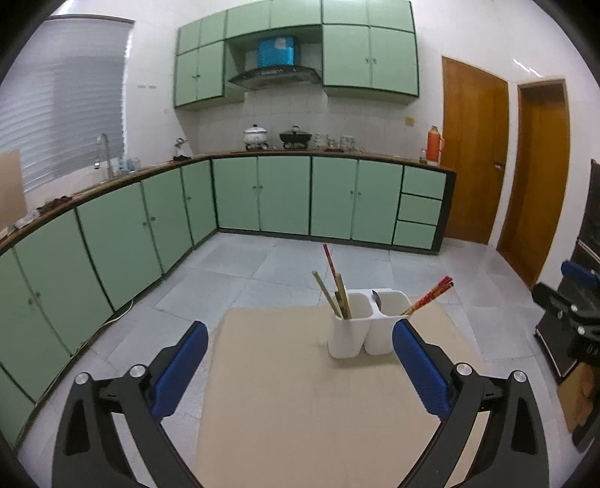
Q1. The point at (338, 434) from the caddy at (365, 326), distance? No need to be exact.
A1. ~191 mm

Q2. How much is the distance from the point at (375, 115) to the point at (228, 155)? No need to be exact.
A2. ~1407 mm

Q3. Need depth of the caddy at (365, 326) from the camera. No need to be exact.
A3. ~370 mm

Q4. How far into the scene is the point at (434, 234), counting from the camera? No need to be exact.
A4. ~1707 mm

